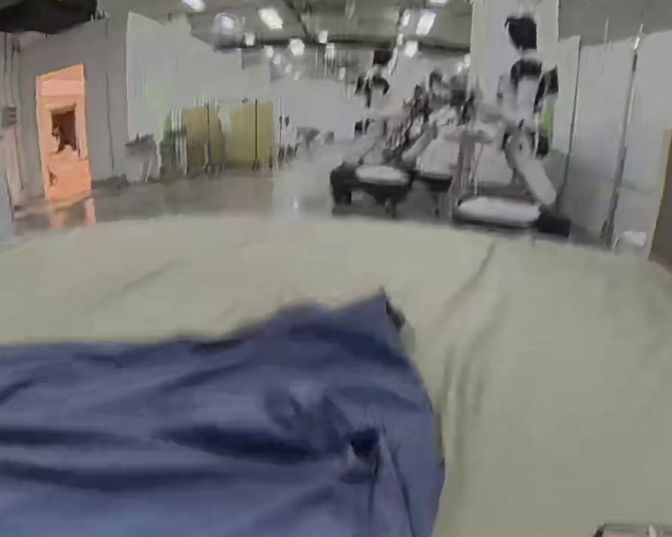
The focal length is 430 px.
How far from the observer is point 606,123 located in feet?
9.853

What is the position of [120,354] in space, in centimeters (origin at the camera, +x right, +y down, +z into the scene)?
(-21.8, 7.5, 39.2)

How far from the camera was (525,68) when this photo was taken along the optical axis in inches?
83.62

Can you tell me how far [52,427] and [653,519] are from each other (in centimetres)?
45.7

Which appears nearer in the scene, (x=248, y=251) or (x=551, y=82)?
(x=248, y=251)

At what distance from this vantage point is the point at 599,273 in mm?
762

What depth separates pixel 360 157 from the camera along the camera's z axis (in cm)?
392.7

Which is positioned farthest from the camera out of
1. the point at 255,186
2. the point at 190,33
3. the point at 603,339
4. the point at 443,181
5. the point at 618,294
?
the point at 190,33

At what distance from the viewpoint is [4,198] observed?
8.003 feet

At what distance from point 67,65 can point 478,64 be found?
6.446 m

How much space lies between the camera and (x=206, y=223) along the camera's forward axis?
1.061 m

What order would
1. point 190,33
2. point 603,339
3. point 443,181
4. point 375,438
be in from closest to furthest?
point 375,438 < point 603,339 < point 443,181 < point 190,33

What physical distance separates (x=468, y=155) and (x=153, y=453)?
404.2 cm

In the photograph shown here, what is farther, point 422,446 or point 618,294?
point 618,294

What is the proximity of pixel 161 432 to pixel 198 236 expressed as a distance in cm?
70.0

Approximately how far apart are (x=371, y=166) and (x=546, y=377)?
370.0 centimetres

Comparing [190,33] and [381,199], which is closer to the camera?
[381,199]

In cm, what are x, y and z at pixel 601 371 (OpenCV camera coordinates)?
(28.1, 9.4, 38.6)

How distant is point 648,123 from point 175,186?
19.300 feet

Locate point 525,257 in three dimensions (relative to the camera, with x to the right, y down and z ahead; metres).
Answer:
(0.382, -0.038, 0.826)

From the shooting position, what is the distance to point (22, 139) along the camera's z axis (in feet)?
20.691

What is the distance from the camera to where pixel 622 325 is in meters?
0.508

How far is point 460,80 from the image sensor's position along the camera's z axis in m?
2.204
